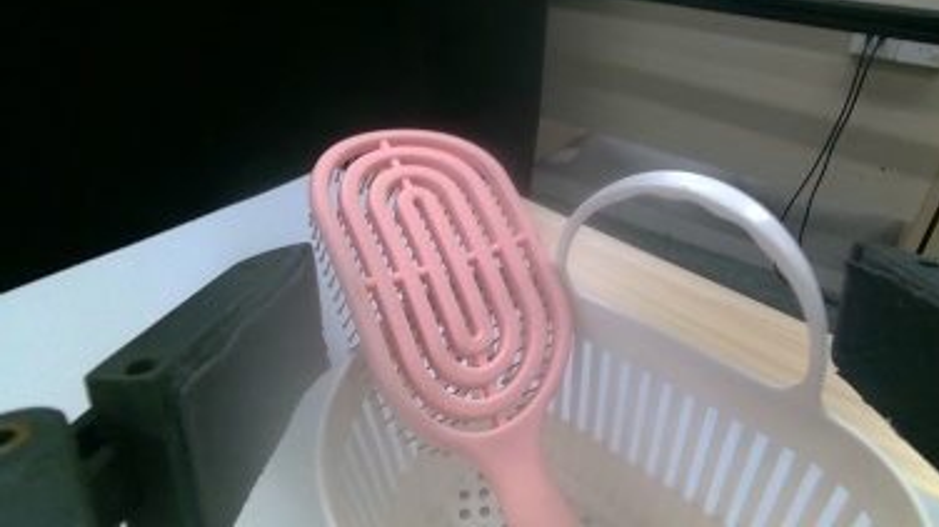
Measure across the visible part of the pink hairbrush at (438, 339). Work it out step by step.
True size ≈ 7.0 cm
Edges: (369, 366), (566, 292)
Size in the image = sqrt((566 - 369)^2 + (366 - 292)^2) = 210 px
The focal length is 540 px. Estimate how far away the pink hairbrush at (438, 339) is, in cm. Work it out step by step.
Depth = focal length * true size / size in the image = 540 * 7.0 / 210 = 18.0 cm
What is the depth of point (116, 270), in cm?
37.3
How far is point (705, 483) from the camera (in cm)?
18.8
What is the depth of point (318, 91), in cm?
106.9
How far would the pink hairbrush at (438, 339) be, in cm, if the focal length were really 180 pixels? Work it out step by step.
Depth = focal length * true size / size in the image = 180 * 7.0 / 210 = 6.0 cm
